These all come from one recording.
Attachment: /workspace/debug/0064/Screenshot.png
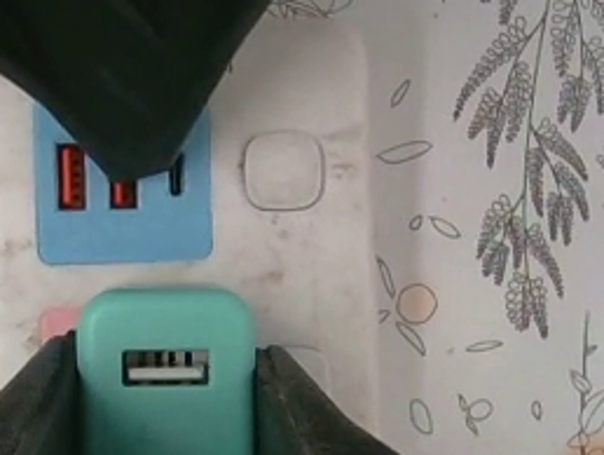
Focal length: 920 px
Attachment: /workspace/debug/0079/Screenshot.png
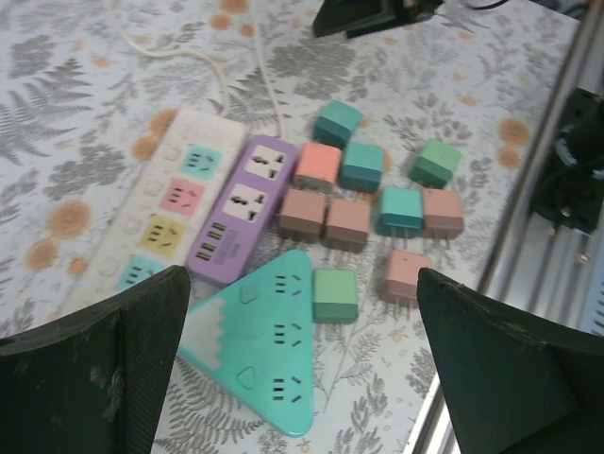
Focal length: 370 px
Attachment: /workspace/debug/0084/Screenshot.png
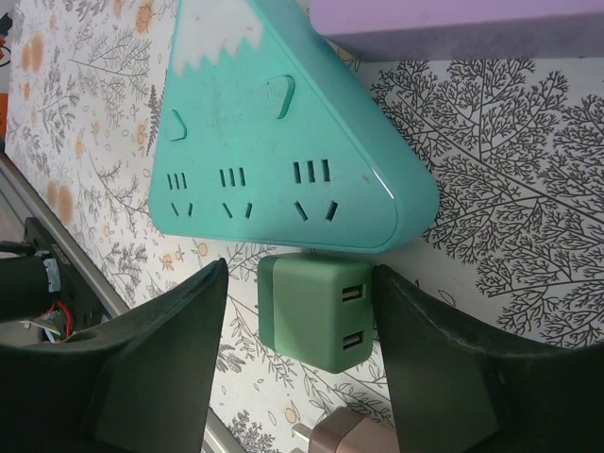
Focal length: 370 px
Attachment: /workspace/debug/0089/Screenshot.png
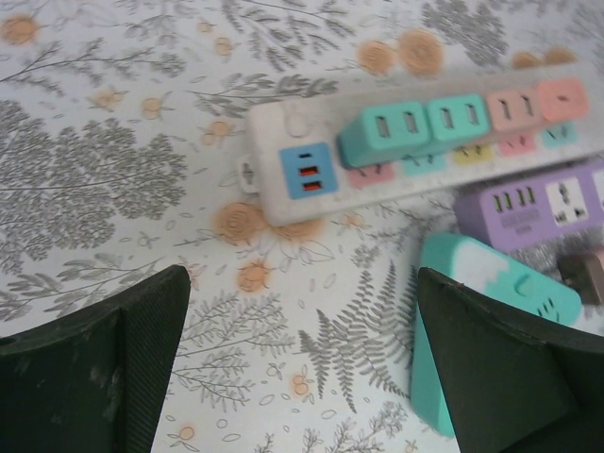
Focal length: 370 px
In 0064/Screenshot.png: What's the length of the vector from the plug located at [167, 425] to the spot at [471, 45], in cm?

~13.2 centimeters

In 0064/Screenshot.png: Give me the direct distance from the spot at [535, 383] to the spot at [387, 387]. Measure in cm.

~3.5 centimeters

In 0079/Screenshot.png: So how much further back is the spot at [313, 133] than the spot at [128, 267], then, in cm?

~9.2 centimeters

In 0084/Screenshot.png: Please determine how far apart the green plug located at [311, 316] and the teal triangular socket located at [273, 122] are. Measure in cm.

~7.3 centimeters

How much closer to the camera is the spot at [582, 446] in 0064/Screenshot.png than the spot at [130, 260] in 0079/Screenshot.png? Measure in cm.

10.2 centimeters

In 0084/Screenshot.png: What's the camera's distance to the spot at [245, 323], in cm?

~20.7 centimeters

